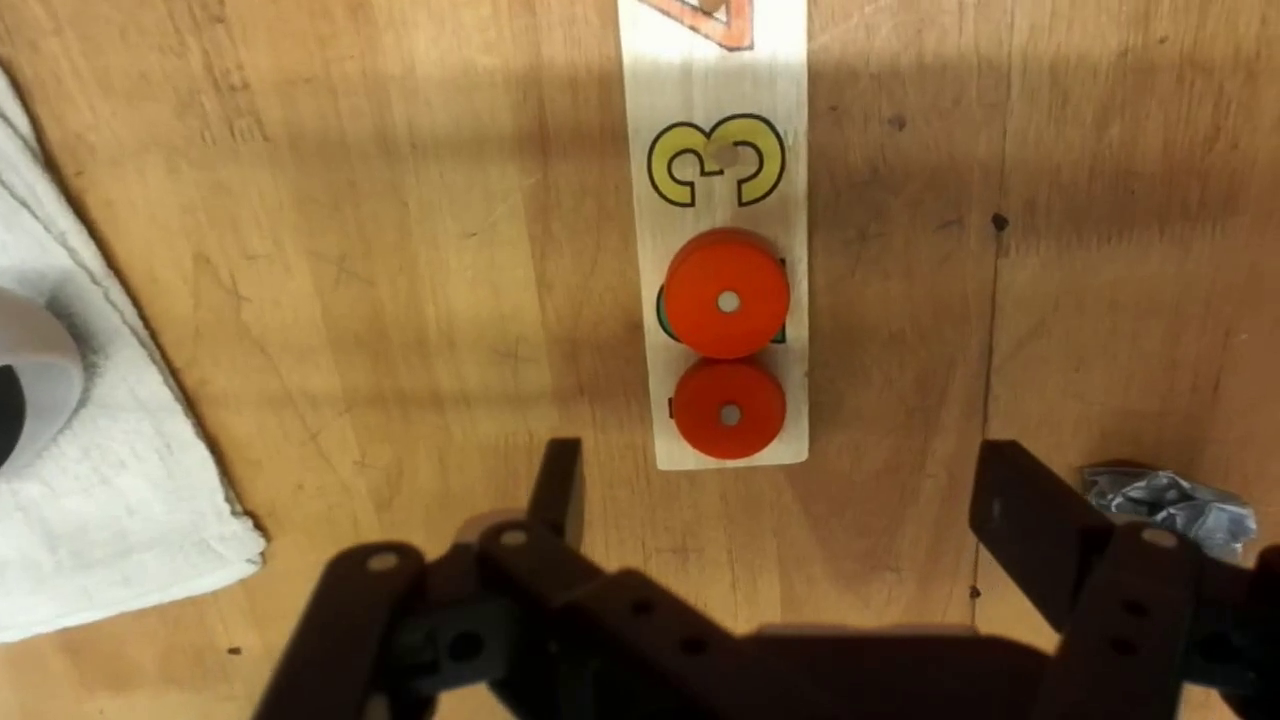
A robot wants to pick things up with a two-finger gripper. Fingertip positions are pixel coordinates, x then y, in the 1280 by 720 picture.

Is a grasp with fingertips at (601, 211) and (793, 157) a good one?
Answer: No

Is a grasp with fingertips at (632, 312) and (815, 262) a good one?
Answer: Yes

